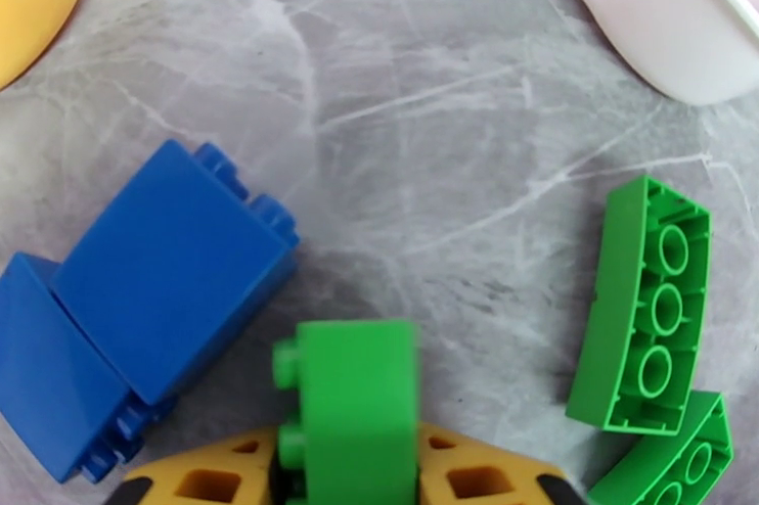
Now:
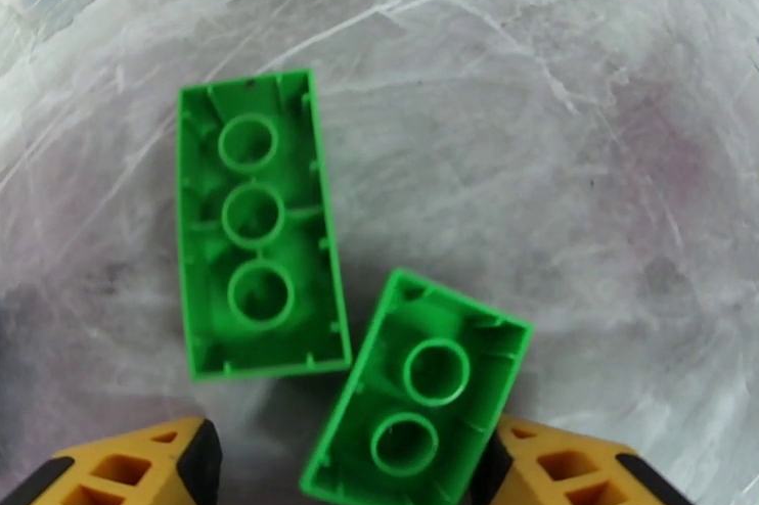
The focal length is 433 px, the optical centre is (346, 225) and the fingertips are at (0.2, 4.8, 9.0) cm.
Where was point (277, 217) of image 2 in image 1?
[677, 317]
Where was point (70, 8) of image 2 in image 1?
out of view
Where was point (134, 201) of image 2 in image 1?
[532, 231]
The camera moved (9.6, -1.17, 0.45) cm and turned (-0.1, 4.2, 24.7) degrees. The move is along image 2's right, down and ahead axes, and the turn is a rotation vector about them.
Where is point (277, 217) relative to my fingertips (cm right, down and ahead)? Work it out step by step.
Same point in image 1: (677, 317)
Lens distortion: too large to triangulate
Depth ≈ 8.8 cm
Right of the camera = (x - centre x) * depth / focal length = (277 - 346) * 8.8 / 433 = -1.4 cm
Down from the camera = (y - centre y) * depth / focal length = (217 - 225) * 8.8 / 433 = -0.2 cm
Offset = (right, down, depth) - fingertips = (-1.4, -0.2, 8.8) - (0.2, 4.8, 9.0) = (-1.6, -5.0, -0.2) cm
Between the fingers? no
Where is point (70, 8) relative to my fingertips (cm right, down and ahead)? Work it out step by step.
Same point in image 1: out of view, so can't triangulate
Depth ≈ 12.3 cm
Right of the camera ≈ -10.8 cm
Down from the camera ≈ -8.5 cm
Offset = (right, down, depth) - fingertips = (-10.8, -8.5, 12.3) - (0.2, 4.8, 9.0) = (-11.0, -13.3, 3.3) cm
Between the fingers? no
